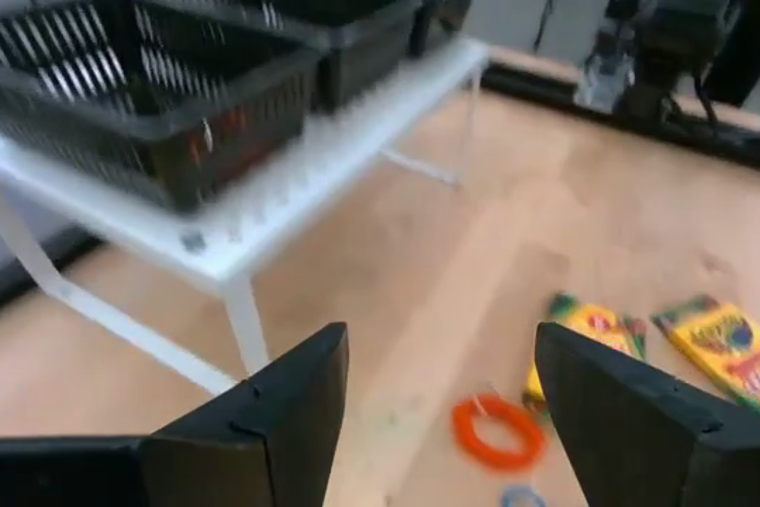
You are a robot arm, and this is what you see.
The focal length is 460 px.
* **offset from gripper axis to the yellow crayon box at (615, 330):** 15 centimetres to the right, 11 centimetres down
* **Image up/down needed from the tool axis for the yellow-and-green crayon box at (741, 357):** down
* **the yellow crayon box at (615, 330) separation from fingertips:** 28 centimetres
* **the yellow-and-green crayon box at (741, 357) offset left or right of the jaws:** 24 centimetres to the right
